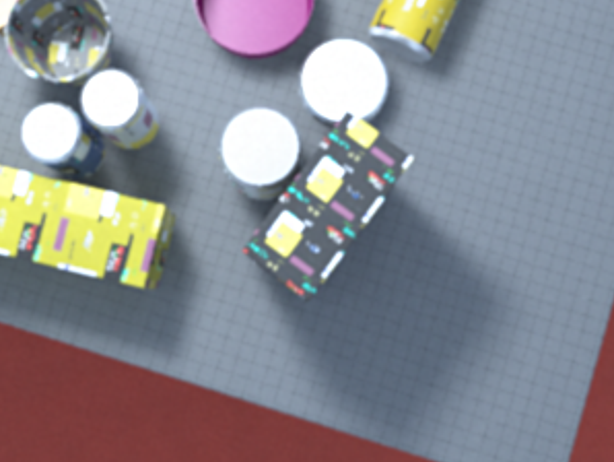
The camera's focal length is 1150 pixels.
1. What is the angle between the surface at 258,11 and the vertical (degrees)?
90
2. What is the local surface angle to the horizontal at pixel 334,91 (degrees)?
0
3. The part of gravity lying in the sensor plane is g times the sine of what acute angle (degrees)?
4
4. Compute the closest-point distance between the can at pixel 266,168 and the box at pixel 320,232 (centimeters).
1.0
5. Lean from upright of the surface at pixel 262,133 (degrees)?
90
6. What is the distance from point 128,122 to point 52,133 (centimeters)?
6.6
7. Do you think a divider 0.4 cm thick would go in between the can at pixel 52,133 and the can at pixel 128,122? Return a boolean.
True
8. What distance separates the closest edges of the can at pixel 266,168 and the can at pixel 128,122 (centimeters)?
7.1
